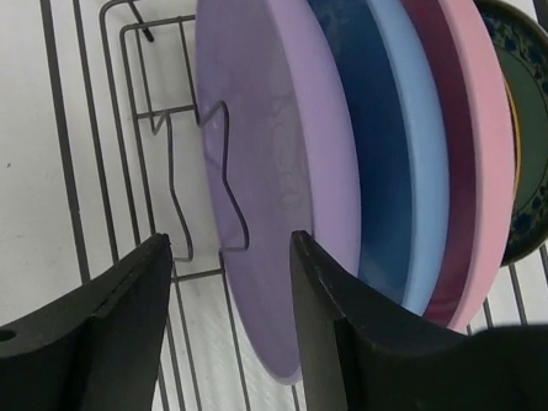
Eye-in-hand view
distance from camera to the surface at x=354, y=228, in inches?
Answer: Depth: 6.1 inches.
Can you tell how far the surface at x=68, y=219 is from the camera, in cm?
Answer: Looks like 32.3 centimetres.
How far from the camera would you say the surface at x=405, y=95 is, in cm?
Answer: About 13.5 centimetres from the camera.
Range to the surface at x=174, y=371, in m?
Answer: Depth: 0.326 metres.
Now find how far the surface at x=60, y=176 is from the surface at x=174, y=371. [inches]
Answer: ~6.0 inches
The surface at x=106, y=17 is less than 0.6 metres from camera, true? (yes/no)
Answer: yes
